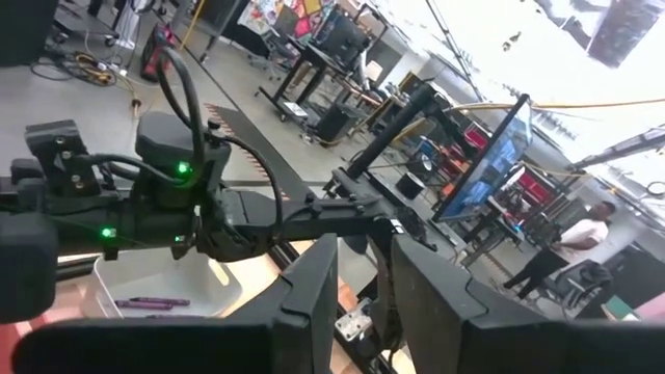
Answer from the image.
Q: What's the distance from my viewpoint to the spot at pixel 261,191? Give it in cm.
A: ~277 cm
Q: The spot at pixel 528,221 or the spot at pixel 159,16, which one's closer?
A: the spot at pixel 159,16
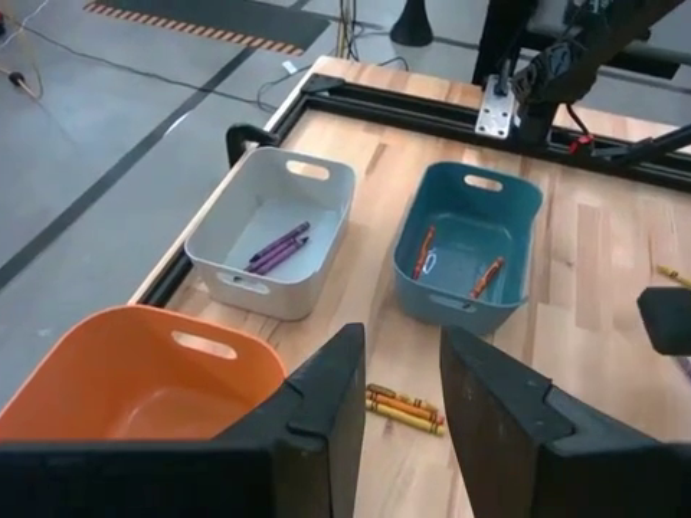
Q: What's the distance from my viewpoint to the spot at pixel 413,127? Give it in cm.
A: ~75 cm
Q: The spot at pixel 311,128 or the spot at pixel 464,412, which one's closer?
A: the spot at pixel 464,412
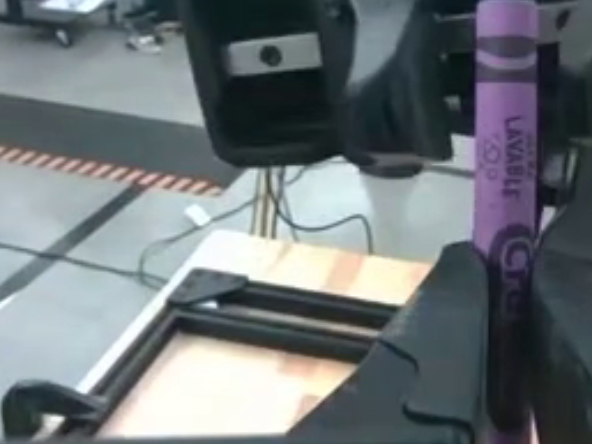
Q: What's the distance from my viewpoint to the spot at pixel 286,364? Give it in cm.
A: ~70 cm
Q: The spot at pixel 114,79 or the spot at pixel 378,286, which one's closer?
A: the spot at pixel 378,286
